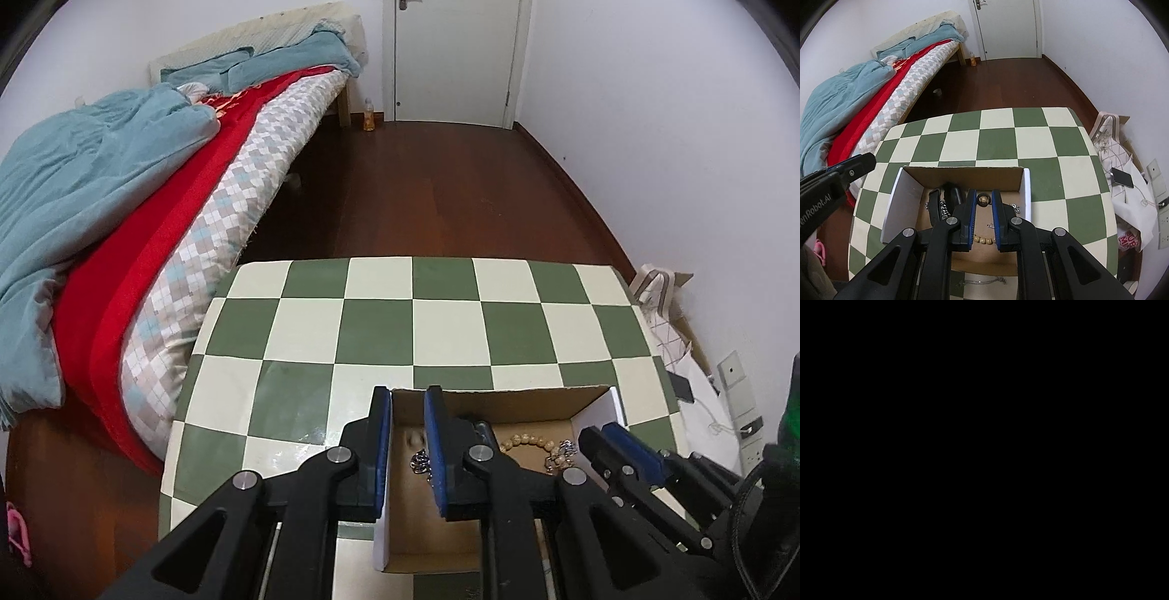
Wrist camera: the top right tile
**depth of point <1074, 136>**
Approximately 259 millimetres.

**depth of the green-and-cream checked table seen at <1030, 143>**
Approximately 267 millimetres.

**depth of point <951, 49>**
Approximately 1125 millimetres.

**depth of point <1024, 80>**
Approximately 1292 millimetres.

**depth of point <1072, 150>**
Approximately 241 millimetres.

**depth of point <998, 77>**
Approximately 1389 millimetres.

